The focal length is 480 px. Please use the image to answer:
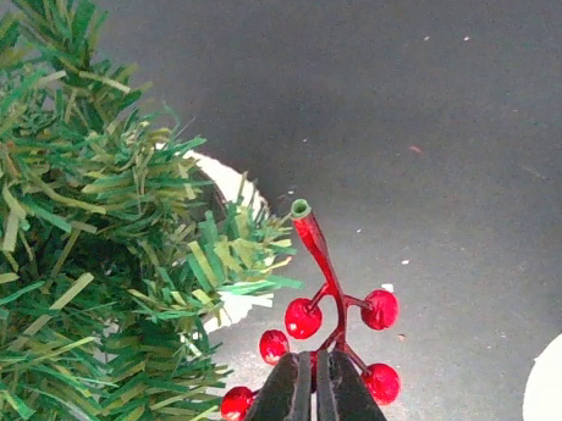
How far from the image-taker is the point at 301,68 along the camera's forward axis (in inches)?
11.12

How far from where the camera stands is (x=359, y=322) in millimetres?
279

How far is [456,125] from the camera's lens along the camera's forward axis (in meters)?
0.257

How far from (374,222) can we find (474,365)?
0.096 meters

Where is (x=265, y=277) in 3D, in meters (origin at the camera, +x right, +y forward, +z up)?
(-0.004, 0.139, -0.019)

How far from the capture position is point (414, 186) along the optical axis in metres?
0.266

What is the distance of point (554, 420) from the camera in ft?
0.522

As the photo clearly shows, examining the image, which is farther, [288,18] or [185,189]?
[288,18]

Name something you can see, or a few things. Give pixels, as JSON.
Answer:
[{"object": "pinched red berry sprig", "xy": [380, 309]}]

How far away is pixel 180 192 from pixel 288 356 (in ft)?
0.198

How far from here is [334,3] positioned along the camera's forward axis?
0.275 metres

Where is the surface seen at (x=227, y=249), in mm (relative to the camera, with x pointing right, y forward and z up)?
(-14, 127, -10)

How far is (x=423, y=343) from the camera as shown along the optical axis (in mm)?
267

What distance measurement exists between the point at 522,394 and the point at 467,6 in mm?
213

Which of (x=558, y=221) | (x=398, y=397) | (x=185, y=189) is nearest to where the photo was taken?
(x=185, y=189)

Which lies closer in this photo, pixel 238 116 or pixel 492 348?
pixel 492 348

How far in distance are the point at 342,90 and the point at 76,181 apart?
0.633 feet

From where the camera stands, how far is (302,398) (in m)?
0.074
